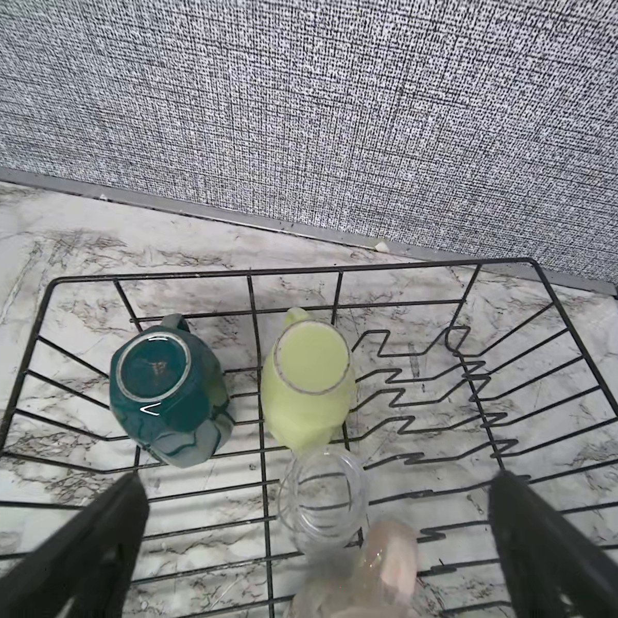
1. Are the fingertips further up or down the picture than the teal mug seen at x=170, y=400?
Down
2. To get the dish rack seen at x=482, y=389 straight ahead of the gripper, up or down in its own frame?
Down
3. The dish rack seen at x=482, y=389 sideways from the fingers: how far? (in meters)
Right: 0.196 m
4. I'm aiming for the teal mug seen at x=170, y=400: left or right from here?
Left
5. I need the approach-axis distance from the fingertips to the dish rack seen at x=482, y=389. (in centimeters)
24.4 cm
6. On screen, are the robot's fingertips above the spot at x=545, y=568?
Yes
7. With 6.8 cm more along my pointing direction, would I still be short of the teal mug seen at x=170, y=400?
Yes
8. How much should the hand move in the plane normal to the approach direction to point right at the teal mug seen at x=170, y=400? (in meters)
Left: 0.090 m / down: 0.067 m
